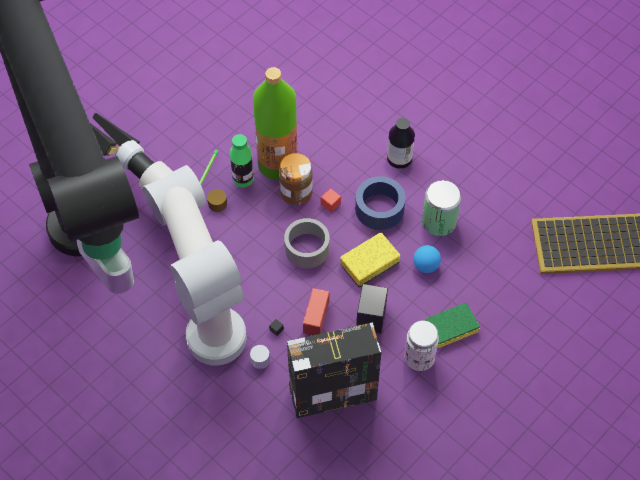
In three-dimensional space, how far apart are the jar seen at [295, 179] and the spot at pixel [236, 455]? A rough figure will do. 0.6 meters.
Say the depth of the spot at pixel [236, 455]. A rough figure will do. 2.3 meters.
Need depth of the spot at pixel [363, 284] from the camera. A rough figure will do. 2.4 meters.
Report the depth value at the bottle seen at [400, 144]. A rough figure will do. 2.6 meters.
